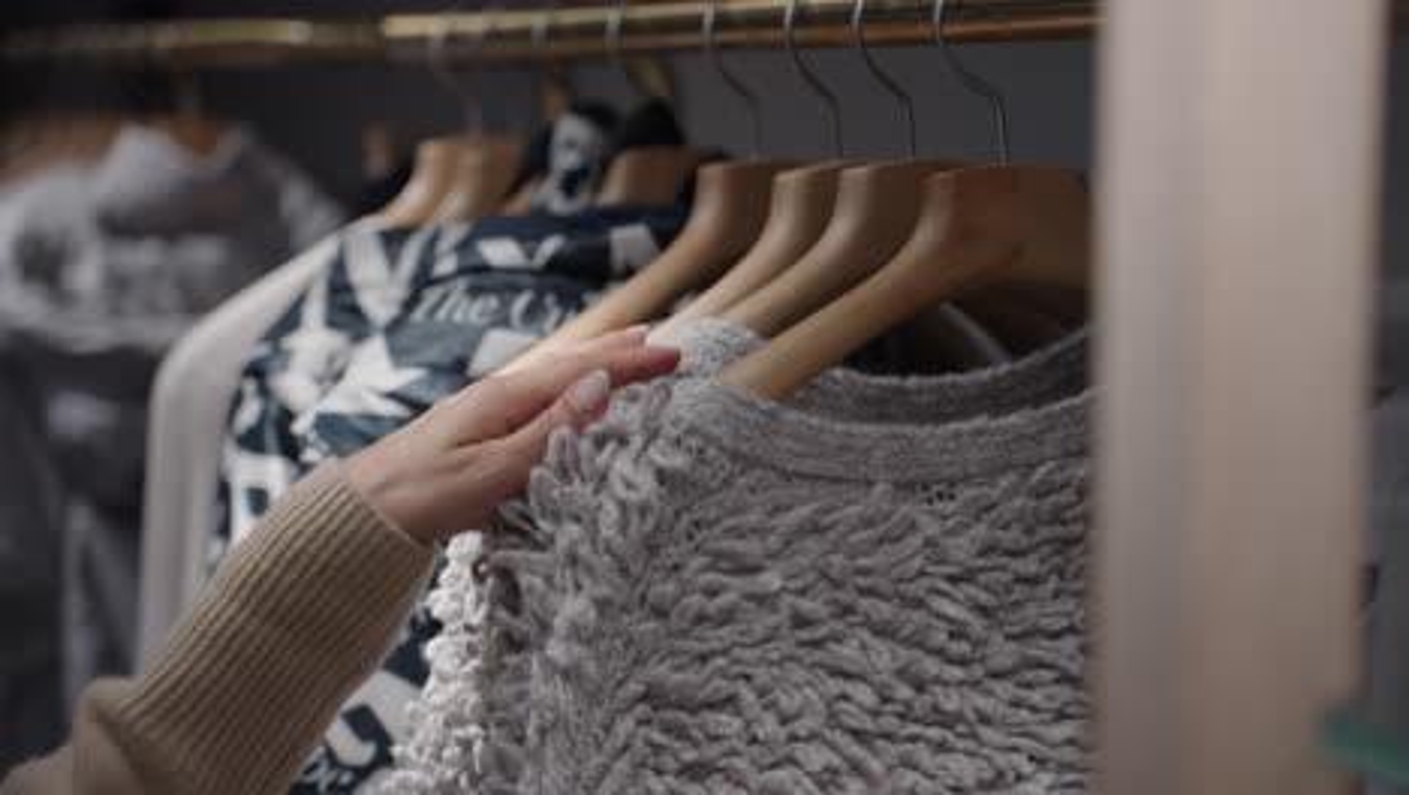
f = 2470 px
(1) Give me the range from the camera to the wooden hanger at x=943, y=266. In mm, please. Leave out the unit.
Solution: 1242
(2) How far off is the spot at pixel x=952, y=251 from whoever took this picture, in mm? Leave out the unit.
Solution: 1243
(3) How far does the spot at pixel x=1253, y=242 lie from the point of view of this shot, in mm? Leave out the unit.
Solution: 812
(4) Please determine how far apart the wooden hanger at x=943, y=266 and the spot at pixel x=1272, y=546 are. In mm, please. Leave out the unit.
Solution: 445
